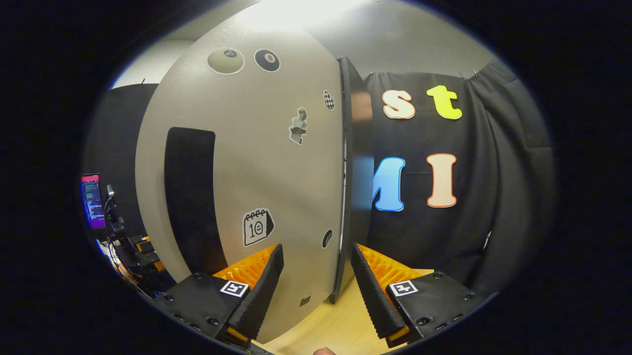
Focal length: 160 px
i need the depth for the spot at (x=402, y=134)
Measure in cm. around 67.9 centimetres
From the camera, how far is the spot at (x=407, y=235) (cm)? around 66.3 centimetres
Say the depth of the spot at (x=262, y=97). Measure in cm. around 14.6 centimetres
